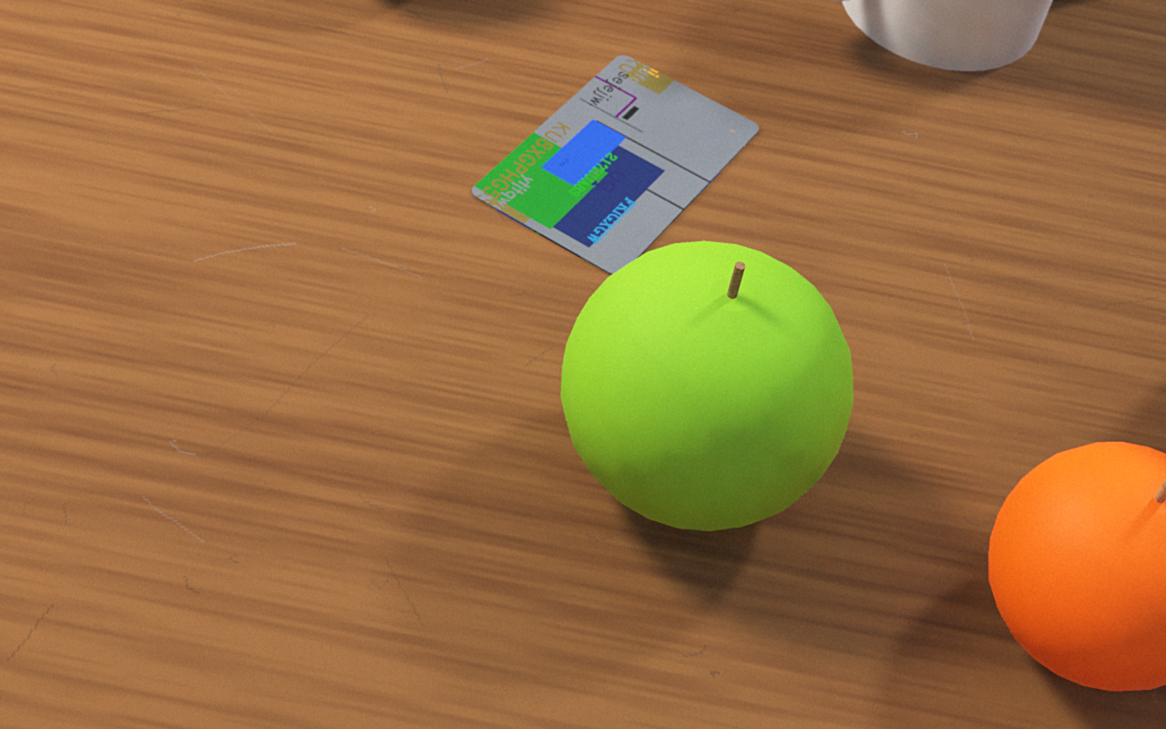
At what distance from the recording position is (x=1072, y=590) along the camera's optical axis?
387 mm

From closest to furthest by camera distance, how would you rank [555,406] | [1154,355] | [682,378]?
1. [682,378]
2. [555,406]
3. [1154,355]

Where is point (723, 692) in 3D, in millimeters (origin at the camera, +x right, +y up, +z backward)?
(34, -79, -407)

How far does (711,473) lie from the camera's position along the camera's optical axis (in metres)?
0.395

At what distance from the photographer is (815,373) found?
1.306ft

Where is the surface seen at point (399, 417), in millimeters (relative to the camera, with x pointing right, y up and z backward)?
(-49, -14, -448)

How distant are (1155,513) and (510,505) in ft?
0.515

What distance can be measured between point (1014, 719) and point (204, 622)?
7.74 inches

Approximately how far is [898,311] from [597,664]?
15.4 centimetres

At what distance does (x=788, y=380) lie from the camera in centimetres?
39.3

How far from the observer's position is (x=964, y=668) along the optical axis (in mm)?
420

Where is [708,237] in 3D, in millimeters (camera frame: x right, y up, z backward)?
(37, 38, -507)

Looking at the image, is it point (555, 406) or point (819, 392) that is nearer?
point (819, 392)

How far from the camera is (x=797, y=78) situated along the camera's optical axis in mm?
560

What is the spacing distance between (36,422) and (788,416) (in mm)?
191

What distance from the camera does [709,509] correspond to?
1.324 ft

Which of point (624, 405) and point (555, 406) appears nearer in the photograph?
point (624, 405)

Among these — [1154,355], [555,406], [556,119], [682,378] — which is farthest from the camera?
[556,119]

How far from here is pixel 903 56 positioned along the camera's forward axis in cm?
57.4

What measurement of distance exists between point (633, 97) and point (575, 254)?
7.4 centimetres

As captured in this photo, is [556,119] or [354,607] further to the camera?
[556,119]

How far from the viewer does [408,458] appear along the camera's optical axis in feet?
1.444

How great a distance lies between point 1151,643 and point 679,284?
136 millimetres
